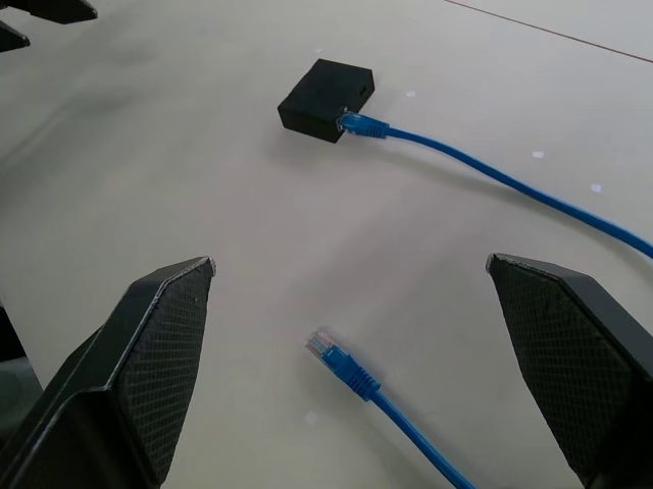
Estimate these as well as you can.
| range to the point at 511,223 | 7 inches |
| the point at 341,262 farther than the point at 548,285 by | 5 inches |
| true distance the point at 341,262 to the point at 460,450 | 4 inches |
